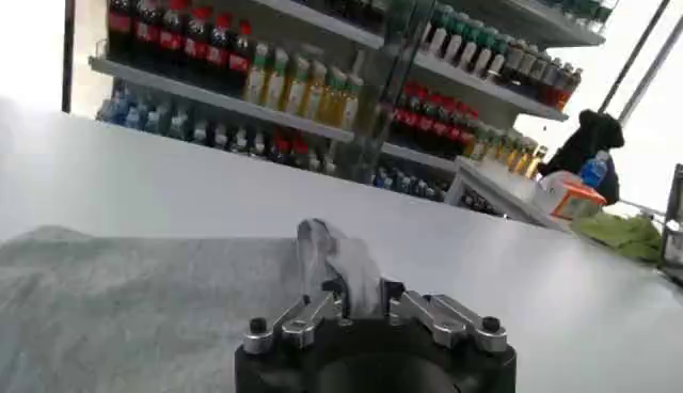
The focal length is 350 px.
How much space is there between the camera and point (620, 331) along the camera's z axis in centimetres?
45.6

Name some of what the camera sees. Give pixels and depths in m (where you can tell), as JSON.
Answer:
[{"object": "grey fabric", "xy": [338, 263]}, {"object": "shirt", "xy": [128, 310], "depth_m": 0.227}]

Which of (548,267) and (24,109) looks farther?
(548,267)

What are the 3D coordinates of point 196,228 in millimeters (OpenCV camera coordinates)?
(-141, 26, 340)

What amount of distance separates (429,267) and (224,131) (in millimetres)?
1111

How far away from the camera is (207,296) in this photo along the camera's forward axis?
25.9cm

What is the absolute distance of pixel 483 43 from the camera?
1.420 meters

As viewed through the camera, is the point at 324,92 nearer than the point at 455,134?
Yes

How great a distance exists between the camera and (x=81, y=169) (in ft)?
1.192

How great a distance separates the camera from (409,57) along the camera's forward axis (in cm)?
117.6

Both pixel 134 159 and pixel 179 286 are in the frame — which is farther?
pixel 134 159

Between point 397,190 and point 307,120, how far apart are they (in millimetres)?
504

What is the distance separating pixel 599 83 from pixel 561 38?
25.87 inches

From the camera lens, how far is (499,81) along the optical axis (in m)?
1.542

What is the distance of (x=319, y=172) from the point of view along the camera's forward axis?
1.434 meters

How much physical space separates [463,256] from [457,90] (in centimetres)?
146.0

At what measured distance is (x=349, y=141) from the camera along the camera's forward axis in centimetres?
138.8

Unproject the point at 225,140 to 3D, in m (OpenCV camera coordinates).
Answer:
(-0.424, -0.220, 1.276)
